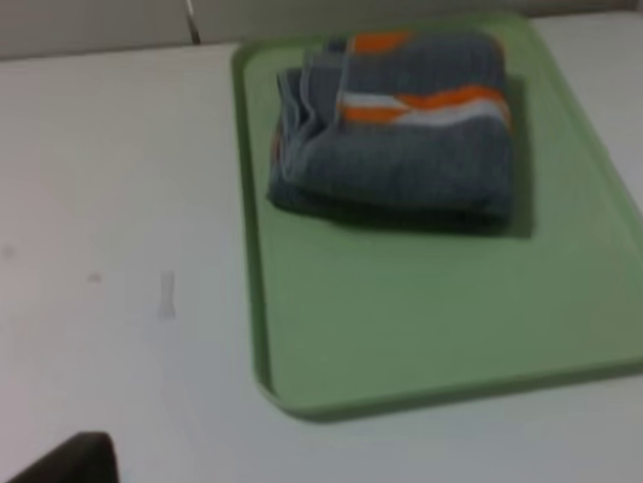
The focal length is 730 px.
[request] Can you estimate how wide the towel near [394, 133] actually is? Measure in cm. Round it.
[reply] About 16 cm.
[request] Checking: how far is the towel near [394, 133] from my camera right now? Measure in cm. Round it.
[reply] It's about 49 cm away.
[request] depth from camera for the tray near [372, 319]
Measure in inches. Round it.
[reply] Depth: 18 in.
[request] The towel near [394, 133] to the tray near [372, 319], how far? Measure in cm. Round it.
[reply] Around 13 cm, point to point.
